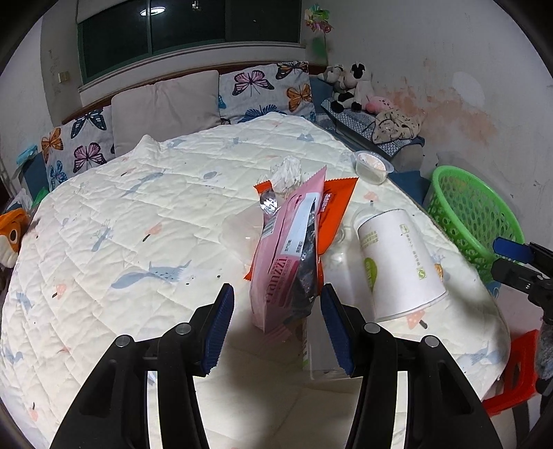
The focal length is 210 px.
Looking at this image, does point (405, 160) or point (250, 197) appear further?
point (405, 160)

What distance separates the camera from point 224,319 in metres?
0.095

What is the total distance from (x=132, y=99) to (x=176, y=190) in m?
0.935

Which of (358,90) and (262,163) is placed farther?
(358,90)

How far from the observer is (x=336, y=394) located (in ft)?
0.429

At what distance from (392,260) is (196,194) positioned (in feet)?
0.854

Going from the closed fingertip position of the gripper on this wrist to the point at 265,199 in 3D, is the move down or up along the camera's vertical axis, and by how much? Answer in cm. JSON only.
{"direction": "up", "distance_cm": 7.0}

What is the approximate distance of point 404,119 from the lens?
2.807 feet

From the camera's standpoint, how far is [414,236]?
0.149 meters

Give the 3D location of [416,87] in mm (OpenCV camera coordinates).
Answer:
(764, -806, 754)

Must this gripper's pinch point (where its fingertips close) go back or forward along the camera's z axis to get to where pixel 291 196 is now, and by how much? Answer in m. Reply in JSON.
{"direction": "forward", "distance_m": 0.035}

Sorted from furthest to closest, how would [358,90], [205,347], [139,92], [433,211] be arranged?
[358,90], [139,92], [433,211], [205,347]

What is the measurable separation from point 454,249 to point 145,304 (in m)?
0.396

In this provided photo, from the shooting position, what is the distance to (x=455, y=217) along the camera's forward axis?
9.26 inches

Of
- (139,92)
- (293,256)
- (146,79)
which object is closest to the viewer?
(293,256)

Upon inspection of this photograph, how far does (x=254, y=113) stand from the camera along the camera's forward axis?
0.971m

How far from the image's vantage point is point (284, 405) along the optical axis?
0.414 feet

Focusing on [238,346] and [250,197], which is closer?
[238,346]

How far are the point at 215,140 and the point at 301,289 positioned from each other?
1.335 ft

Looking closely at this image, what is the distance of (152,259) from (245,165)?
0.213 metres

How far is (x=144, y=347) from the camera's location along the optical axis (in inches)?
2.62

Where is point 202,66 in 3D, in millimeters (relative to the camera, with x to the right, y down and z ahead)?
(-605, -1391, 1272)

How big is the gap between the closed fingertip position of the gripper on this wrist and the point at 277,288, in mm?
11

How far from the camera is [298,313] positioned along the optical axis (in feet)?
0.370

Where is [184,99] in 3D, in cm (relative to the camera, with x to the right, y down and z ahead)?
(-44.5, -66.1, 81.5)

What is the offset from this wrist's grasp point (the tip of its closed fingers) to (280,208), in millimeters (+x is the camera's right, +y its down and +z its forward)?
(4, -56, 35)

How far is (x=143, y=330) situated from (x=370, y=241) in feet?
0.722
